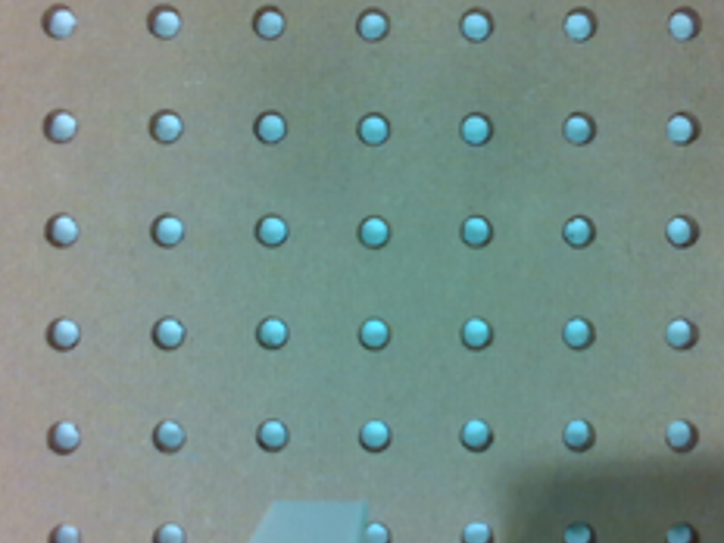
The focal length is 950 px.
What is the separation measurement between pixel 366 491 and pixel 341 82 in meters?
0.097

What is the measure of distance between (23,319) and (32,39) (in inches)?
2.61

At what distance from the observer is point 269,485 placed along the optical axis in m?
0.230

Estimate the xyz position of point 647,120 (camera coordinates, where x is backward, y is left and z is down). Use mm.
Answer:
(-225, -68, -36)

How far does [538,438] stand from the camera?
0.226 metres

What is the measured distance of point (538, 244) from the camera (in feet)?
0.741

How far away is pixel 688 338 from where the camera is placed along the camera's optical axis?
226 mm

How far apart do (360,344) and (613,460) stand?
2.61 inches

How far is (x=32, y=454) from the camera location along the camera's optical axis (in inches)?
1.85

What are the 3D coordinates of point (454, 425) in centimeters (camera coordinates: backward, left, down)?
(-22.7, -2.2, 3.7)

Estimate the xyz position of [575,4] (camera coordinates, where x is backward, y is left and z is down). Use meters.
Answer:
(-0.226, -0.051, -0.063)

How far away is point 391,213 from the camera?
0.227 metres

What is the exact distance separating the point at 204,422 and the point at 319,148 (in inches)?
2.78

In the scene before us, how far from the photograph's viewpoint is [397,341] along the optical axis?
0.746ft

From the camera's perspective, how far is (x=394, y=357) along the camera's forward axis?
0.746ft

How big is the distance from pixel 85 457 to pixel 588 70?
0.192 m

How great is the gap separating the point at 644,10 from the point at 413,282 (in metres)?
0.085

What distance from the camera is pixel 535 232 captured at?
0.741 ft
